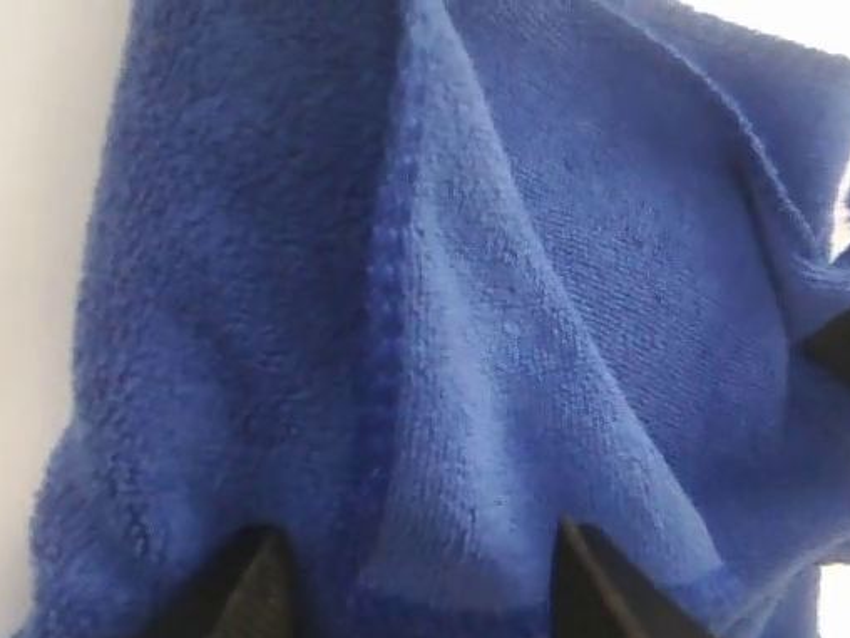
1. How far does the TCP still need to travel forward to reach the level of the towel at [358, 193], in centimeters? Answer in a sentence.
The remaining forward travel before the fingers are even with the towel is 1.3cm.
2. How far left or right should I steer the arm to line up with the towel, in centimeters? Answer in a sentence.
Laterally, the towel lies away from the gripper tips by 0.9cm to the left.
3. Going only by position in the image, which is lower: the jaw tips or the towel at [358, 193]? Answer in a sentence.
In the image, the jaw tips appear lower than the towel at [358, 193].
